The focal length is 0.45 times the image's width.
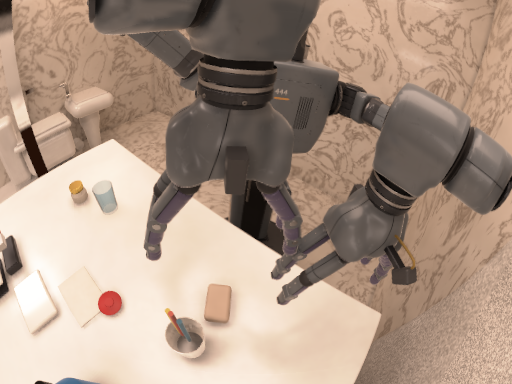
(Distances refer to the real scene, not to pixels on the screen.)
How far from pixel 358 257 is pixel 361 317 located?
1.251 feet

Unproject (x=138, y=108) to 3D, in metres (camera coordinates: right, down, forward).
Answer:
(-1.744, -1.239, 2.986)

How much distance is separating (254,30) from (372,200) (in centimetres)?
19.3

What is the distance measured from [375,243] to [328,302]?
0.363 meters

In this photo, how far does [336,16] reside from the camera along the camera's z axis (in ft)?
4.454

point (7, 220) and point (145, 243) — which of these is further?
point (7, 220)

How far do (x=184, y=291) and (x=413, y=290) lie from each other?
1.072m

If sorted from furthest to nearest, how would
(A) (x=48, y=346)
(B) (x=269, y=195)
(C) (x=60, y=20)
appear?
(C) (x=60, y=20) → (A) (x=48, y=346) → (B) (x=269, y=195)

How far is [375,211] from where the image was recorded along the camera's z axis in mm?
222

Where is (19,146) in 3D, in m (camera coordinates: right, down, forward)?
(-2.149, -0.414, 1.289)

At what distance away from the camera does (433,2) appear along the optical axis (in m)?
0.871

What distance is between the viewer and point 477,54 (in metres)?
0.867

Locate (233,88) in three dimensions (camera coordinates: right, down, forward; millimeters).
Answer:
(-15, -68, 141)

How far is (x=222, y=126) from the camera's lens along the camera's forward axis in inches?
6.08

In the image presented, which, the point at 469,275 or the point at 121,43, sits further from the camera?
the point at 121,43

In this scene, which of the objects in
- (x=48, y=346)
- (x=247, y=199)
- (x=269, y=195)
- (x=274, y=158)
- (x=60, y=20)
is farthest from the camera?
(x=60, y=20)

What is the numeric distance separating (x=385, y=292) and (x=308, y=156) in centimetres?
141.0

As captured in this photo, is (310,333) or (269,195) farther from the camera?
(310,333)

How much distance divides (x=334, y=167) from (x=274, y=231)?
98.5 centimetres

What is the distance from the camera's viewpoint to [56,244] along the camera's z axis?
1.609ft

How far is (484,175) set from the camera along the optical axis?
122mm

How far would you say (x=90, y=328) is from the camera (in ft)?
1.188

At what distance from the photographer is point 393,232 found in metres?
0.218
